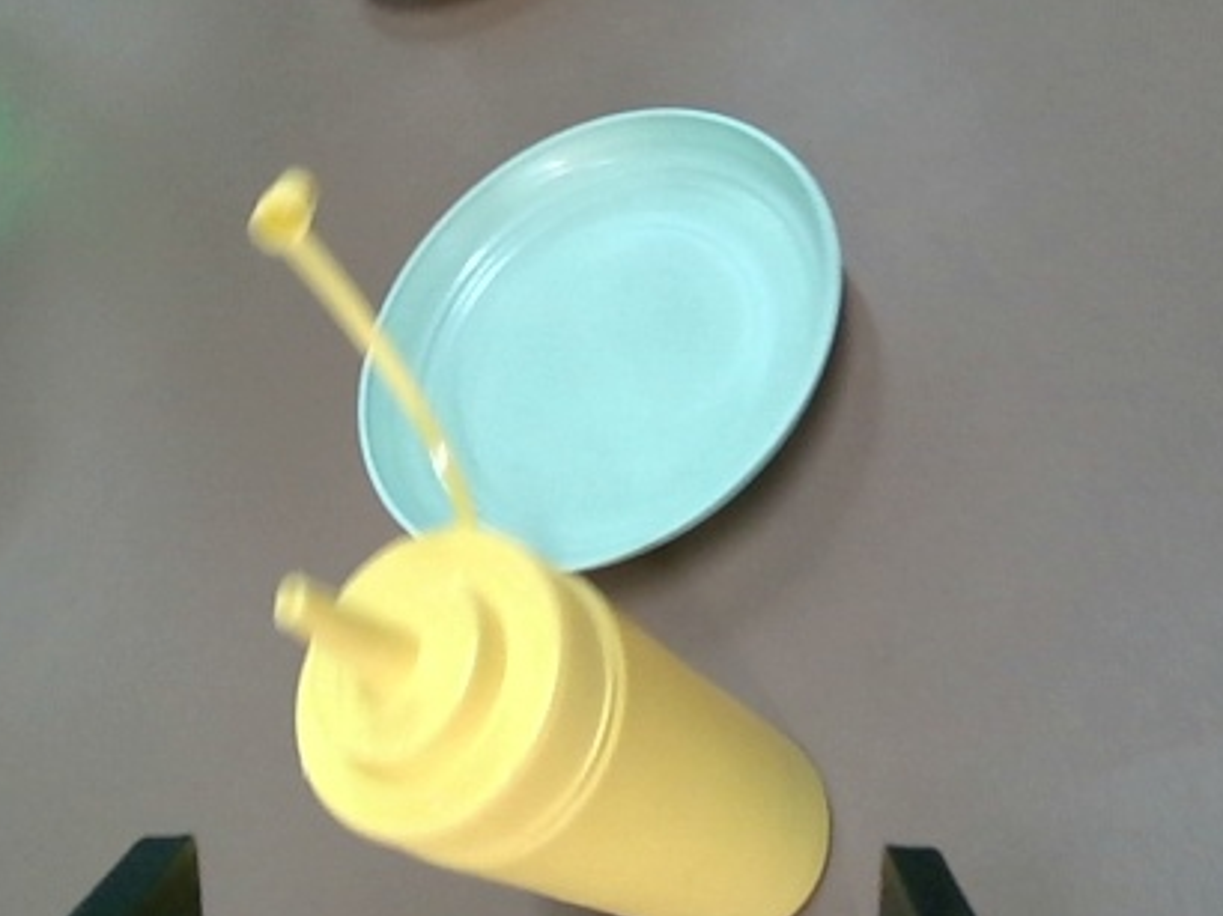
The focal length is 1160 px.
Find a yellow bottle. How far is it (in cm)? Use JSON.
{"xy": [496, 729], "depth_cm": 21.1}
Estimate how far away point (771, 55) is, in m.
0.488
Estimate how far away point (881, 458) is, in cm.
38.2
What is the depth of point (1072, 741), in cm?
31.8
